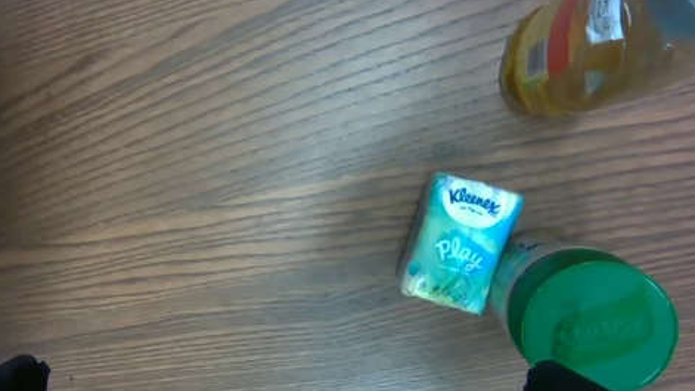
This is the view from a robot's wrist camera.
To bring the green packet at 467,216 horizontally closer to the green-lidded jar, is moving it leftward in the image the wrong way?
yes
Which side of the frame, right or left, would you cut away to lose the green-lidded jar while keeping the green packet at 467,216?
right
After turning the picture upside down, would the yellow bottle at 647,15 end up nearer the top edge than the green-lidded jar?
no
